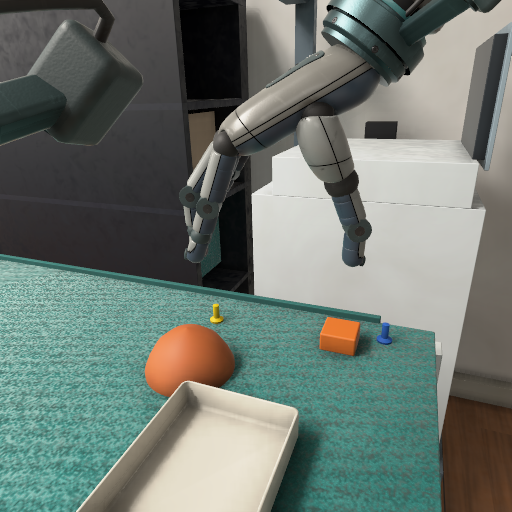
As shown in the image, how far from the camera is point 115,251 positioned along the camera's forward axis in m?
1.402

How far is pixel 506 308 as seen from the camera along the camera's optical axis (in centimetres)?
152.2

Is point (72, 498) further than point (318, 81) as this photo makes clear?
Yes

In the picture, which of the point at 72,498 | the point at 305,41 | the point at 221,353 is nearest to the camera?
the point at 72,498

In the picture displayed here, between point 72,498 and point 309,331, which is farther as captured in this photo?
point 309,331

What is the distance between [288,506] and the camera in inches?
14.10

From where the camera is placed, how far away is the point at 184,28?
1451 mm

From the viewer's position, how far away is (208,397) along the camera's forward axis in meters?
0.461

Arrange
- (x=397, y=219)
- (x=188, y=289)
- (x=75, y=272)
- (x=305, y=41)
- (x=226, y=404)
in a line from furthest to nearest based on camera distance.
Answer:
1. (x=305, y=41)
2. (x=397, y=219)
3. (x=75, y=272)
4. (x=188, y=289)
5. (x=226, y=404)

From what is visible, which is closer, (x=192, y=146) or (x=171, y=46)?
(x=171, y=46)

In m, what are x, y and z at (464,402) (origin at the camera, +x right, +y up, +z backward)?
(0.858, -0.603, -1.646)

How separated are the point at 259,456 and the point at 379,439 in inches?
5.08

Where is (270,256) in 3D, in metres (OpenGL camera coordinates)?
(0.041, -0.001, -1.125)

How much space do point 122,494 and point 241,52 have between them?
141.4cm

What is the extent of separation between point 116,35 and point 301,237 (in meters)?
0.757

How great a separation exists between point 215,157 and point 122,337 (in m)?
0.446

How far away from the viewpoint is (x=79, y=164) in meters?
1.319

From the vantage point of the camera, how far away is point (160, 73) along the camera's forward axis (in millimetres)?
1099

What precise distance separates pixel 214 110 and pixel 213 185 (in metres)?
1.369

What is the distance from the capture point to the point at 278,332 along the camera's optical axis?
0.617m

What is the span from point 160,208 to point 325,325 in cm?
83.3

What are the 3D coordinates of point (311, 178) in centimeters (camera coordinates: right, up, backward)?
(13.9, 19.4, -100.1)

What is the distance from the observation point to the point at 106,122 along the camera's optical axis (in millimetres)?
109
